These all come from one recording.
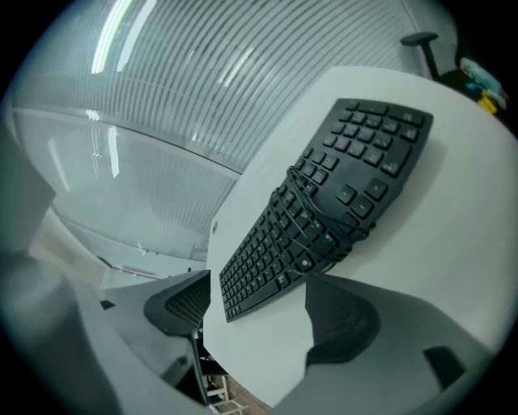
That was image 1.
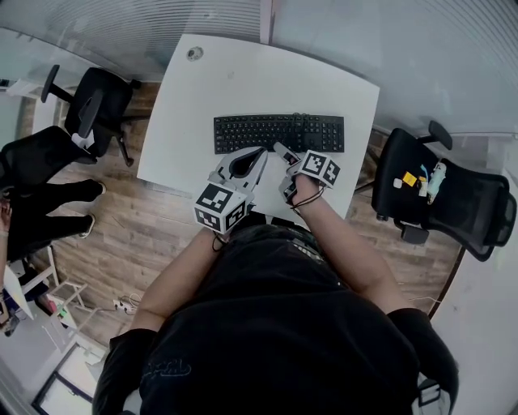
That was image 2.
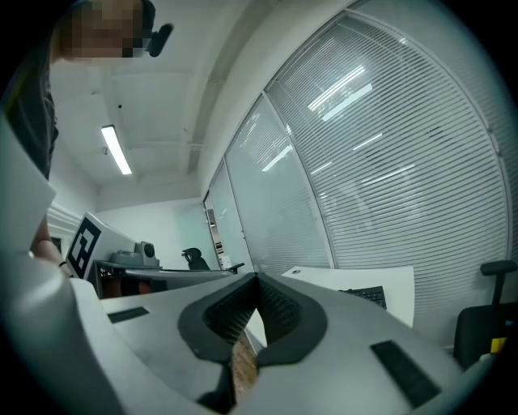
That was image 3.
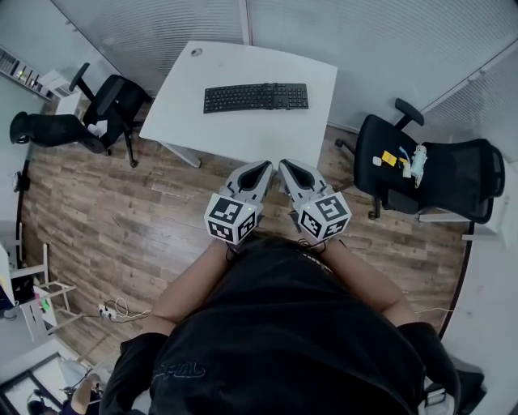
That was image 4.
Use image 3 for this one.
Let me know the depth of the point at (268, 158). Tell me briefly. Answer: About 97.5 cm.
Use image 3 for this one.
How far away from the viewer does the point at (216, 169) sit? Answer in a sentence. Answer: The point at (216, 169) sits about 187.0 cm away.
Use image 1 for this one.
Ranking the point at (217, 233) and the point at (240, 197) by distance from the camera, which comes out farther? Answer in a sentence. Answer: It would be the point at (217, 233).
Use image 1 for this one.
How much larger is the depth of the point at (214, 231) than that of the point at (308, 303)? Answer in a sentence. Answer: That's about 46.1 cm.
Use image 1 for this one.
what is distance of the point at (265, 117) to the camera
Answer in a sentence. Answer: The point at (265, 117) sits about 31.2 cm away.
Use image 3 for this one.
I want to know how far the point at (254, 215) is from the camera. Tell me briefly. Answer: 124.4 cm from the camera.
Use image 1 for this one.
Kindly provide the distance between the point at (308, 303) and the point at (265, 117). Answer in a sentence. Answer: They're about 40.9 cm apart.
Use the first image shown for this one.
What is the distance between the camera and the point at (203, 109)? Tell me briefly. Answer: Close to 26.9 cm.
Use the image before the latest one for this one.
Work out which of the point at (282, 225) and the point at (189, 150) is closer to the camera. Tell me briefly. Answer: Should be the point at (282, 225).
